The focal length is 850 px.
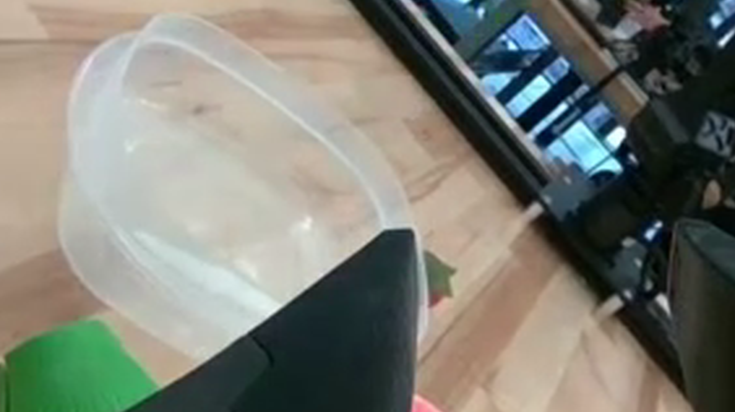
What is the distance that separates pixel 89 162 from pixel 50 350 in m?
0.08

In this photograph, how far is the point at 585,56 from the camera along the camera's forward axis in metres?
1.96

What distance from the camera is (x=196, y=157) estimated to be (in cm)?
42.9

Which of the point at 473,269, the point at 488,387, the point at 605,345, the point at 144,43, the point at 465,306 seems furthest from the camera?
the point at 605,345

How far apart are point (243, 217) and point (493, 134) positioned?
16.32 inches

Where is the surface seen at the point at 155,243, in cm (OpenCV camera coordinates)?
(-8.5, 1.4, 35.9)

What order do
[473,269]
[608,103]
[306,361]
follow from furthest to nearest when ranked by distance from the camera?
[608,103]
[473,269]
[306,361]

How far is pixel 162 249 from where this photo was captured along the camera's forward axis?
363 mm

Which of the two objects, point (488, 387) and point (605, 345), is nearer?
point (488, 387)

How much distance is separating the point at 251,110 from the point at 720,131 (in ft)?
1.34

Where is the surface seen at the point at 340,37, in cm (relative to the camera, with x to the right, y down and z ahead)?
(-2.1, -14.0, 70.0)

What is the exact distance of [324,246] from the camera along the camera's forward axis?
18.20 inches

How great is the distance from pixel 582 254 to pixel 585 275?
26mm

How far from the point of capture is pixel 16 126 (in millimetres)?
355

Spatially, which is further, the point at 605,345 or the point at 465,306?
the point at 605,345

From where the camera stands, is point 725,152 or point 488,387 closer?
point 488,387

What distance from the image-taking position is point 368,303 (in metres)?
0.08

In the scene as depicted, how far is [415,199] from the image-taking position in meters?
0.60

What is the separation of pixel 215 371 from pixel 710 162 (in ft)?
2.27

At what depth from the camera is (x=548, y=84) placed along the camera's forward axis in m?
3.12

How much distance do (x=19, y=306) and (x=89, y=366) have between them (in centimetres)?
6.5

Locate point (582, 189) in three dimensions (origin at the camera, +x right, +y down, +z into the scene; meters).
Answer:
(0.212, -0.017, 0.815)

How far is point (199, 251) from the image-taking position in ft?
1.25
